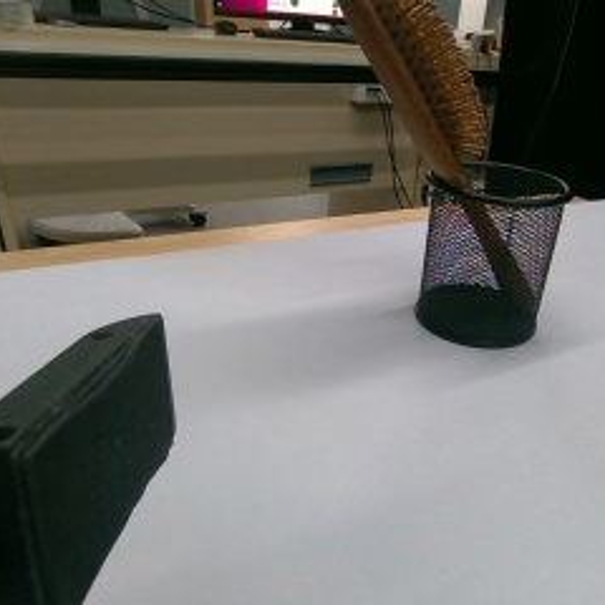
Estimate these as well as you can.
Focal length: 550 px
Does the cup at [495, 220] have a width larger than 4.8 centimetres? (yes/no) yes
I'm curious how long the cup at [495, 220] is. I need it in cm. 12.7
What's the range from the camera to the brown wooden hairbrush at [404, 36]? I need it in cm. 27.0
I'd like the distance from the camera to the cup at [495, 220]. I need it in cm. 30.7
